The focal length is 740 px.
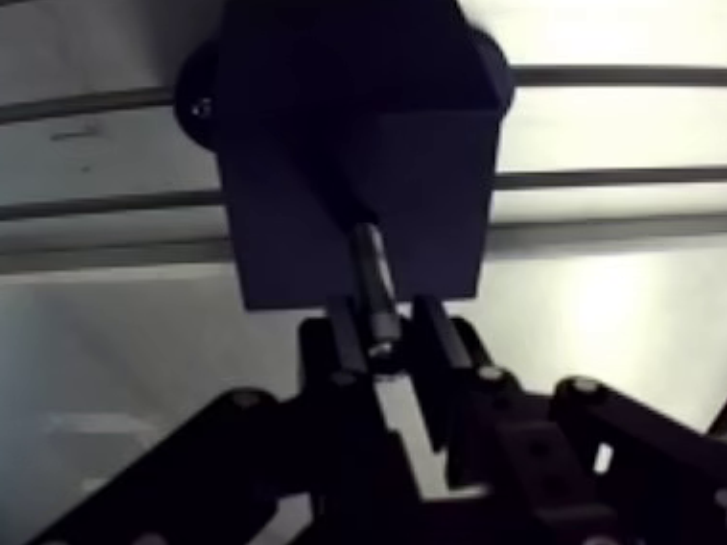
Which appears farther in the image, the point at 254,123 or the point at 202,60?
the point at 202,60

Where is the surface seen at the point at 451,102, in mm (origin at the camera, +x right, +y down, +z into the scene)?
(23, -43, 184)

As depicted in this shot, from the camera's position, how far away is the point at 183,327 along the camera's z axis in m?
0.33

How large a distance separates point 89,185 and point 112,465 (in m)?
0.23

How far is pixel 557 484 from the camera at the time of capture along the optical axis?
0.338 ft

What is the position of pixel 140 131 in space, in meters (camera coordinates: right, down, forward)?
(-0.082, -0.052, 0.261)

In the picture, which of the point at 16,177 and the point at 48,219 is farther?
the point at 48,219

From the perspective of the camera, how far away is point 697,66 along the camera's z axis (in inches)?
10.21

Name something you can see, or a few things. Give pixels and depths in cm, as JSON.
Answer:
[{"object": "thin metal bolt", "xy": [371, 269], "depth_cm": 18.8}]

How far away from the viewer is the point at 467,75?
0.630ft

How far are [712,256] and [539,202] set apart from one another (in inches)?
3.79

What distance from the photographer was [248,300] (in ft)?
0.74

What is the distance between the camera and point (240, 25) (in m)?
0.21

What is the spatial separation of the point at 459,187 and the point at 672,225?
0.16 m

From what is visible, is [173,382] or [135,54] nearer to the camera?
[135,54]

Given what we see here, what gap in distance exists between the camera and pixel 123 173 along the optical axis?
0.901ft

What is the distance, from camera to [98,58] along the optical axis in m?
0.23

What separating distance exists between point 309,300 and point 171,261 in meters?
0.10
